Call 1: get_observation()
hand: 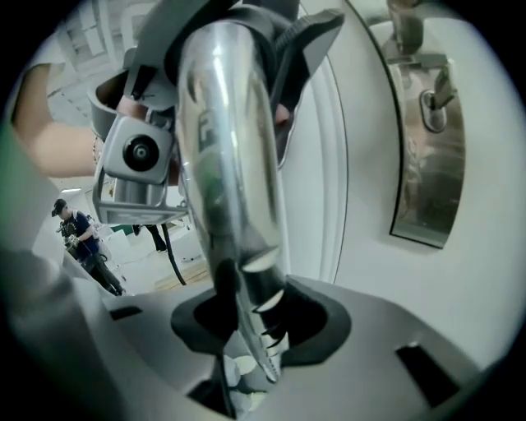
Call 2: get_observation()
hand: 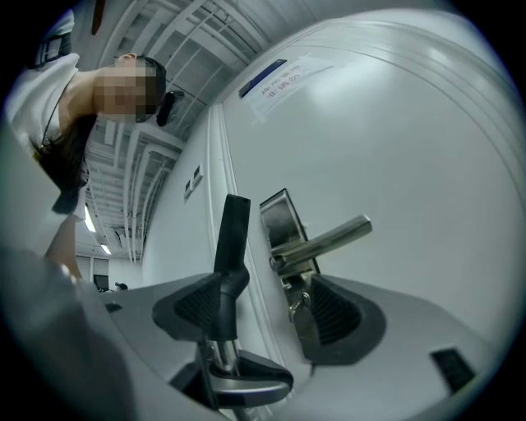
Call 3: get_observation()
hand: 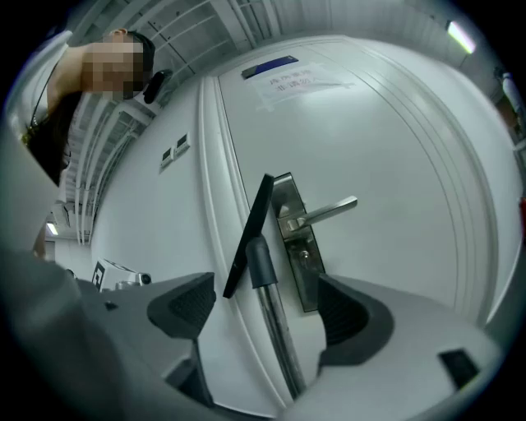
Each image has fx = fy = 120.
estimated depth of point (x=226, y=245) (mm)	291
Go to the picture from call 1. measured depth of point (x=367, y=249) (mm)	135
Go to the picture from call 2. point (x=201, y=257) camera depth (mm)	386
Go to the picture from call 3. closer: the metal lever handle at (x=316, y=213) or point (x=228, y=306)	metal lever handle at (x=316, y=213)
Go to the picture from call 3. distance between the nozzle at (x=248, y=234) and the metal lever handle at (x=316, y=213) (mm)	124
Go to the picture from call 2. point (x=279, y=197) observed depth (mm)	235
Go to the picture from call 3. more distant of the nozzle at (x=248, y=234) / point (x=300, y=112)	point (x=300, y=112)
